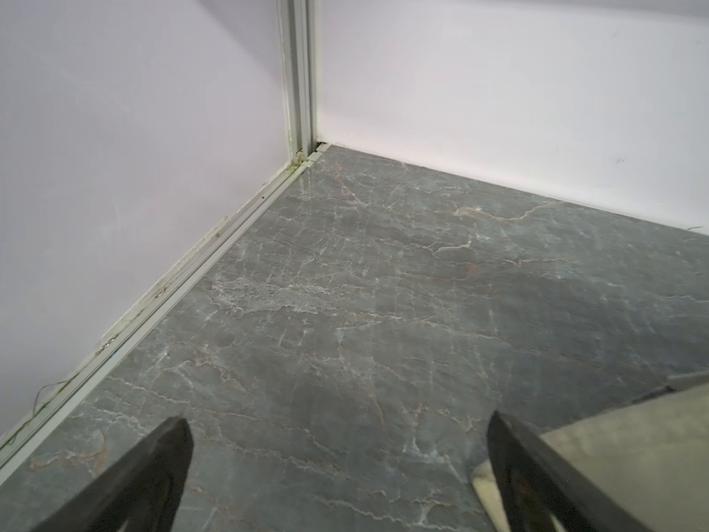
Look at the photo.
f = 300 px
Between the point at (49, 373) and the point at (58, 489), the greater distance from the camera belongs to the point at (49, 373).
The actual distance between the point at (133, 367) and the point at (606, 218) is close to 48 cm.
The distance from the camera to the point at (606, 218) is 36 cm.
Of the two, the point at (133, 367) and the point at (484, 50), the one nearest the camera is the point at (133, 367).
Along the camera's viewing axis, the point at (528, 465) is 8 cm out.
